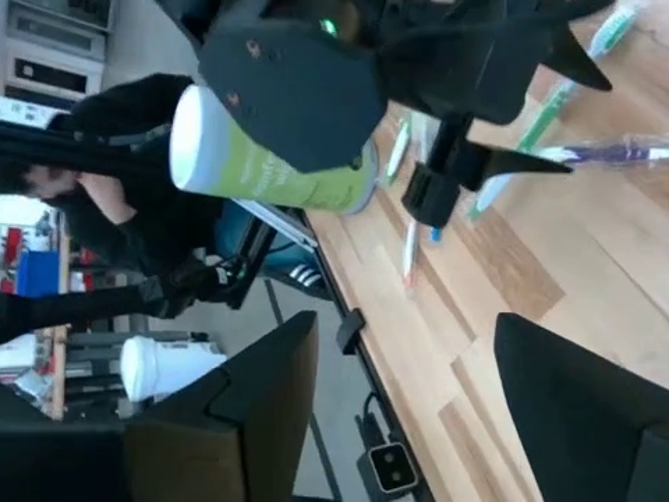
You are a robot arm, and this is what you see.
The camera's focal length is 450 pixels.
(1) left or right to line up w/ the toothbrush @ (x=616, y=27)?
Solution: right
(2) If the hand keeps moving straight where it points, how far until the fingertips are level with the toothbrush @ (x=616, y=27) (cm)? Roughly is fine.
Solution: 26
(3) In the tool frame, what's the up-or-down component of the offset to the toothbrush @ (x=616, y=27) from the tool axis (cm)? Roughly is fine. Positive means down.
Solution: -9
